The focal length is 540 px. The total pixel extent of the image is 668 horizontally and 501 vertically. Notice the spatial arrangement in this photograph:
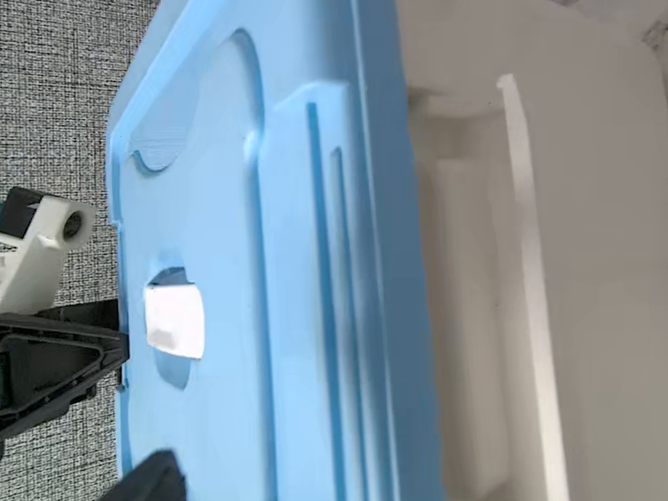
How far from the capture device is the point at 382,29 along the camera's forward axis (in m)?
0.11

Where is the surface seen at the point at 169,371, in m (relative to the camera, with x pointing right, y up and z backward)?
(-0.066, -0.046, -0.259)

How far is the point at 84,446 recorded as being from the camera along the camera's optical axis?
2.914ft

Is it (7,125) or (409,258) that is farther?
(7,125)

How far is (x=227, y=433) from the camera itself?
0.18 m

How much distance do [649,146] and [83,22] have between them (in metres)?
0.86

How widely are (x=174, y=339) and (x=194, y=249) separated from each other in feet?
0.14

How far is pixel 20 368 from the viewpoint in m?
0.38

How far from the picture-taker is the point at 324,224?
116 millimetres

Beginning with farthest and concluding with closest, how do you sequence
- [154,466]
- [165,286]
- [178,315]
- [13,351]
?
[13,351]
[165,286]
[178,315]
[154,466]

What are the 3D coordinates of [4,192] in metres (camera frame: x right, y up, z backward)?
(-0.423, 0.081, -0.825)

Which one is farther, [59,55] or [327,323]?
[59,55]

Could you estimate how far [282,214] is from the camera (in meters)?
0.13

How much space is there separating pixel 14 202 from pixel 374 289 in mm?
395

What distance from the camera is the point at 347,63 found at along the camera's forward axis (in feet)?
0.35

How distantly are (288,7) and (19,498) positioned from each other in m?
0.91

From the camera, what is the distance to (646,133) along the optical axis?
0.19 m

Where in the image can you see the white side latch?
(532, 314)
